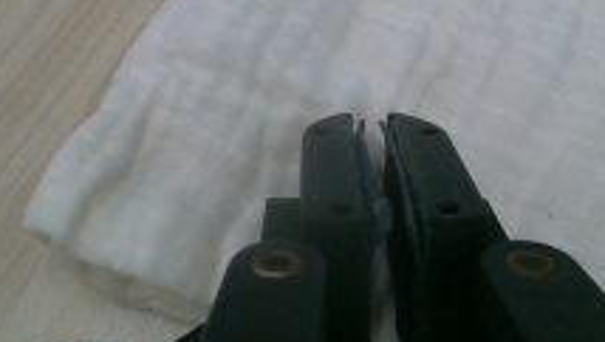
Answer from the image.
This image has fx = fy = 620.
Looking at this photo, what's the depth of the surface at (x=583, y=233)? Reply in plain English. It's 0.095 meters away.
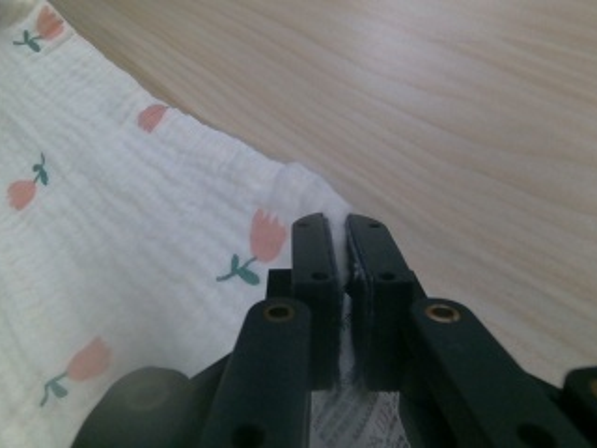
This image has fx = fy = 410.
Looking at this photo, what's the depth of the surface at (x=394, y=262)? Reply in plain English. It's 0.084 meters away.
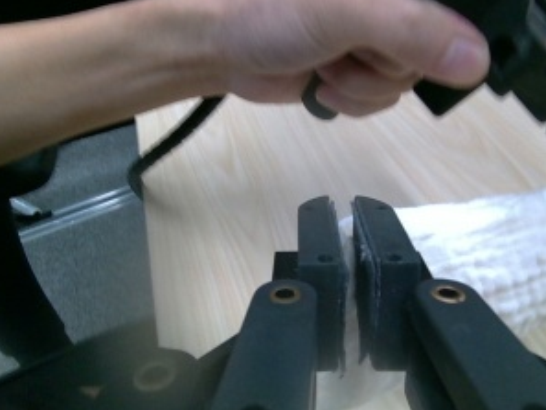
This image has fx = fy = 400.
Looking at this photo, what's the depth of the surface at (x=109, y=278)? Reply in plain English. It's 1.169 meters away.
